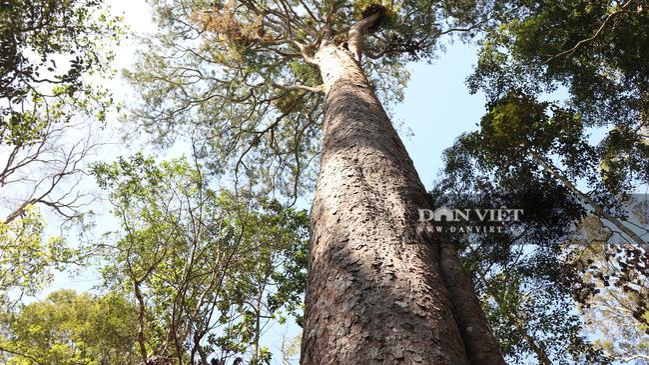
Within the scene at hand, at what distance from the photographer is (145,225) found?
6.65 m

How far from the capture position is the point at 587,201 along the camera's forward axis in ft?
21.4

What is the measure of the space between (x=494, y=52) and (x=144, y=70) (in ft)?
26.0

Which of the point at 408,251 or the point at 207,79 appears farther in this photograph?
the point at 207,79

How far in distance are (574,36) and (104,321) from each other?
1022 centimetres

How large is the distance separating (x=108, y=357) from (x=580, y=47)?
11026 mm

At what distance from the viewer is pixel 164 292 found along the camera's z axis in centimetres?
593

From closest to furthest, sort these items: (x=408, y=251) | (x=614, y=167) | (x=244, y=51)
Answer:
1. (x=408, y=251)
2. (x=614, y=167)
3. (x=244, y=51)

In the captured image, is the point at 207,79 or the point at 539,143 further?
the point at 207,79

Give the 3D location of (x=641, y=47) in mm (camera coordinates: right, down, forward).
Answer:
(5119, -2176, 6492)

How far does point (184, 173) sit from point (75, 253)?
279cm

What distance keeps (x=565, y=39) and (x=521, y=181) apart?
2.68 meters

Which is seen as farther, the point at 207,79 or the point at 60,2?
the point at 207,79

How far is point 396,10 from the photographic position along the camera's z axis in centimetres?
921

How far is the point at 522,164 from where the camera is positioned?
22.5ft

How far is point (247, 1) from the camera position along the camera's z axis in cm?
856

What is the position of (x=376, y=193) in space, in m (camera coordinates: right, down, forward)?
(0.26, 0.05, 1.98)

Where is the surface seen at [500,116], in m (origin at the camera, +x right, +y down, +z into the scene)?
(2.88, -1.08, 6.56)

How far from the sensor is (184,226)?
6676 millimetres

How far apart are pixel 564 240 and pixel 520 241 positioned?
2.44 ft

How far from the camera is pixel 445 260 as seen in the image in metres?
1.85

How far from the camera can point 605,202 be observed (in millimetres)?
6512

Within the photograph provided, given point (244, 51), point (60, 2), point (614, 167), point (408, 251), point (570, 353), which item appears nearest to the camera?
point (408, 251)
